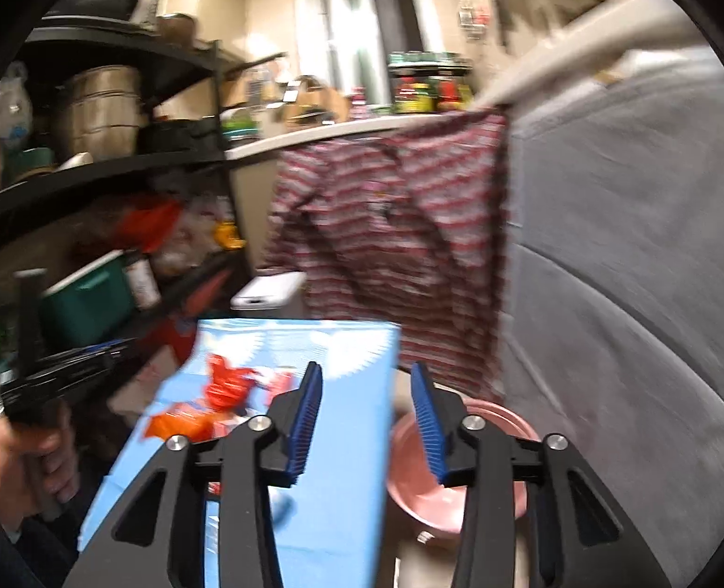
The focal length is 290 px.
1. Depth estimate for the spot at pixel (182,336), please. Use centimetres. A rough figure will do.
About 73 cm.
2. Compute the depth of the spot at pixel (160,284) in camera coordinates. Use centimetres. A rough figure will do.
About 70 cm.
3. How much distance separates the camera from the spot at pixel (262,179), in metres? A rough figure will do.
About 0.91 m.
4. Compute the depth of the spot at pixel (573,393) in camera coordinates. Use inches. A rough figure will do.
About 11 in.
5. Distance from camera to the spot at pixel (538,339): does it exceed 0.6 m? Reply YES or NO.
NO.
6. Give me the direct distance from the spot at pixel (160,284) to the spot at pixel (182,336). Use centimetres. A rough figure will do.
About 17 cm.
